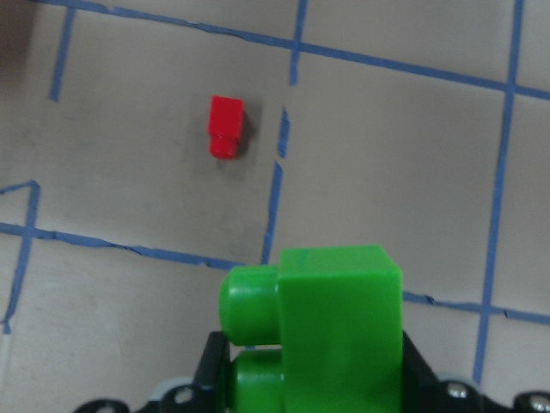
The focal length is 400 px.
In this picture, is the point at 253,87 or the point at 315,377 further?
the point at 253,87

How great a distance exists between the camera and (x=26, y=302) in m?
0.398

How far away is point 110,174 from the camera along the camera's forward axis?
408mm

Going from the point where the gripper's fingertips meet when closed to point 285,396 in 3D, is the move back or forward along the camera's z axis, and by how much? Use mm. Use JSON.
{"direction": "back", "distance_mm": 27}

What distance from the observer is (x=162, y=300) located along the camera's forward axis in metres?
0.405

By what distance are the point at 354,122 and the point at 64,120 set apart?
11.82 inches

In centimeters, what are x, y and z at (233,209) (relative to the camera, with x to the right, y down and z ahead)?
(-4.5, 0.3, 41.3)

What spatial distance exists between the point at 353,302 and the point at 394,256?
310 mm

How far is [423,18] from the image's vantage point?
433 mm

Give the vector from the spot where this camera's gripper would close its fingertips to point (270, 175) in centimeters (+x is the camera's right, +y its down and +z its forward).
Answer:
(-1.9, -8.9, 25.6)

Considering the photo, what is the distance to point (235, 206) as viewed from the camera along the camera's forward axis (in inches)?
16.27

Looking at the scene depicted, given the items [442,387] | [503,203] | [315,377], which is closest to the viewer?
[442,387]

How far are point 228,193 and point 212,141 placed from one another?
56 mm

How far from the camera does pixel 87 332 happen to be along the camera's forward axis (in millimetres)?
400

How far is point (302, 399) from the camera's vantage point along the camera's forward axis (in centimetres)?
13.2

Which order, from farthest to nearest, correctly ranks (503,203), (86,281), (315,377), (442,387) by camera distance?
(503,203) > (86,281) > (315,377) > (442,387)

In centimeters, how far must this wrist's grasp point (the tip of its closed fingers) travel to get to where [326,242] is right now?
26.0

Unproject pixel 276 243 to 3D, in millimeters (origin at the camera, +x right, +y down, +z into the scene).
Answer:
(-1, 38, 414)

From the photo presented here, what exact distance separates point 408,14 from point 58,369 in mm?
518

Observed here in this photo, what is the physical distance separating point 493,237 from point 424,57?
0.207 meters

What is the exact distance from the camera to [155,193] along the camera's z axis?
41.0 centimetres

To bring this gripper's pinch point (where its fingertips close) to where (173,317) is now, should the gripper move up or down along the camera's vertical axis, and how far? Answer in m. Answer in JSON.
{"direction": "down", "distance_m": 0.055}

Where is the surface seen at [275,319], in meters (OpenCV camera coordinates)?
(0.000, 0.039, 0.137)

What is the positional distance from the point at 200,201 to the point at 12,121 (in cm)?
20.8

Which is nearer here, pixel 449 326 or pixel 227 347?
pixel 227 347

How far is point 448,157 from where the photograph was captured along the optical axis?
0.427m
